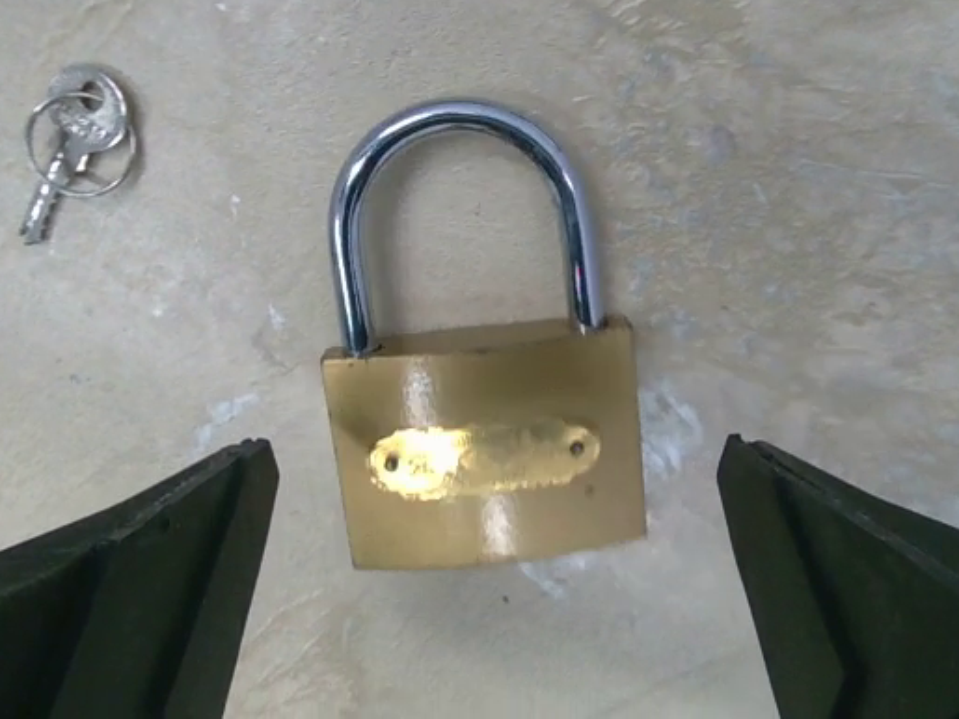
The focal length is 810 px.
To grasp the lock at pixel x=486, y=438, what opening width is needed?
61 millimeters

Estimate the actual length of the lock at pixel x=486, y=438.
100 millimeters

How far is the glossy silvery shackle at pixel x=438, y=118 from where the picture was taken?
169 millimeters

